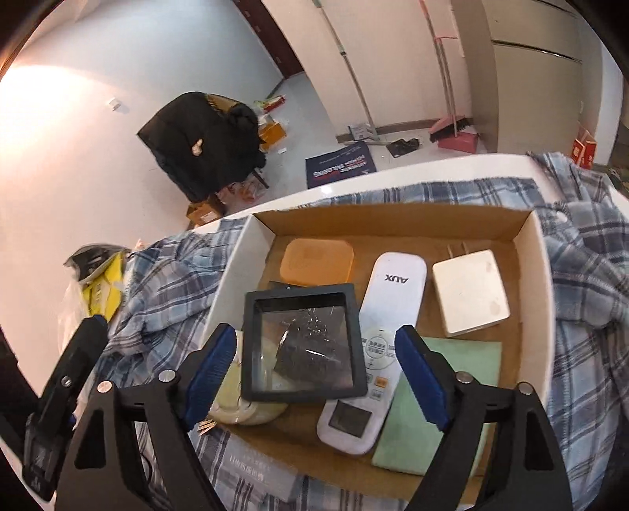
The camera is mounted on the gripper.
lens-to-round tin at (236, 397) distance	0.133 m.
lens-to-surface at (338, 435) distance	0.126 m.
lens-to-surface at (202, 160) distance	1.163 m.
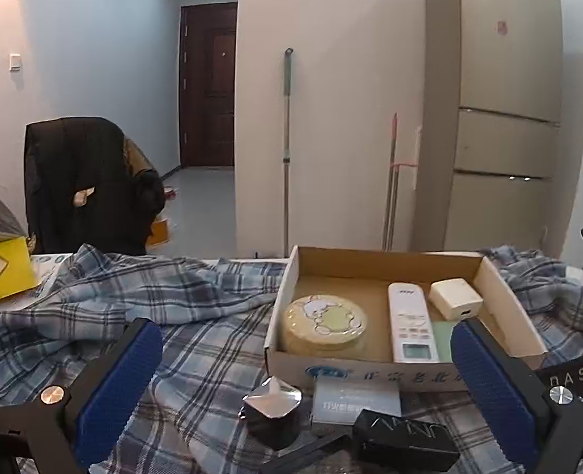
lens-to-black box at (404, 431) distance	0.187 m.
lens-to-pale box at (354, 400) distance	0.227 m.
lens-to-tray at (506, 307) distance	0.313 m.
